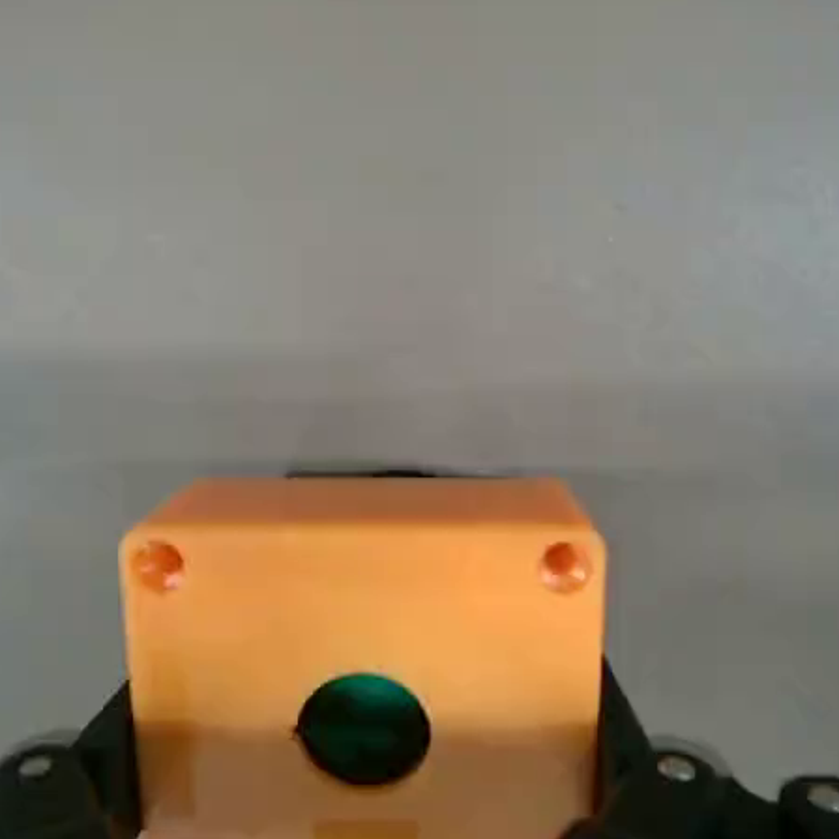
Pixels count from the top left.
to point at the orange button box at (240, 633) how must the gripper move in left right and up down
Measure in centimetres. Reply in plain English. 2.0 cm left and 2.3 cm up, then it's aligned.
Give me the fingertip distance to the green button. Measure in centimetres. Reply in plain English. Around 3.5 cm, I'd say.
